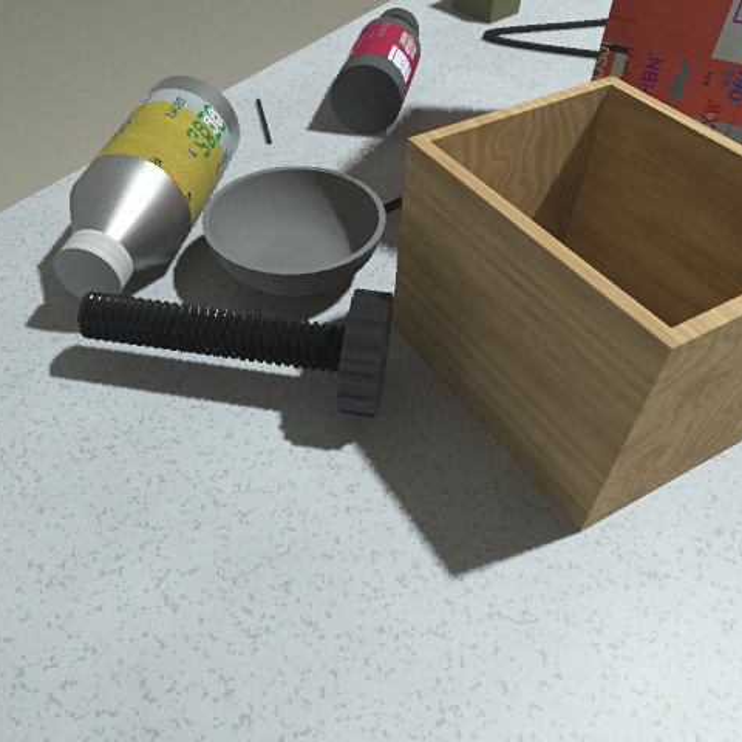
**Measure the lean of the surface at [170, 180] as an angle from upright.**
Approx. 40°.

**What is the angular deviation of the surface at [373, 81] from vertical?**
Approx. 0°.

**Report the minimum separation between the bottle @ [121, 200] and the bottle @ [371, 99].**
Approx. 7 cm.

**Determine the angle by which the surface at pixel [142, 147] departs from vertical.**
Approx. 79°.

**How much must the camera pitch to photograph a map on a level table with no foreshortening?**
Approx. 43°.

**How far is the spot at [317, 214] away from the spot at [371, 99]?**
Approx. 10 cm.

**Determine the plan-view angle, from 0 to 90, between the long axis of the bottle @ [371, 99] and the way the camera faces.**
Approx. 9°.

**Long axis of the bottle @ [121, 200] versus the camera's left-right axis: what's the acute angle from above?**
Approx. 80°.

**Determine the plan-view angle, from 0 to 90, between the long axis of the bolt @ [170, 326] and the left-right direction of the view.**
Approx. 9°.

